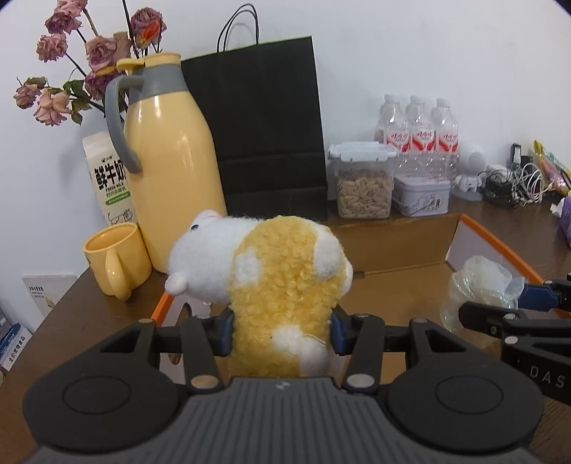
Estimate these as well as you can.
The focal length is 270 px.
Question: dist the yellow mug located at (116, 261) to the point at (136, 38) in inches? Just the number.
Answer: 13.3

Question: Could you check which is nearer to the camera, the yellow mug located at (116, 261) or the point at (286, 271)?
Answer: point at (286, 271)

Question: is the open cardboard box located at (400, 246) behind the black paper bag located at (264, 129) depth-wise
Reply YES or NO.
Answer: NO

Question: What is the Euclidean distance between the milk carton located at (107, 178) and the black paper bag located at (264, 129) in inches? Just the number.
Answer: 11.4

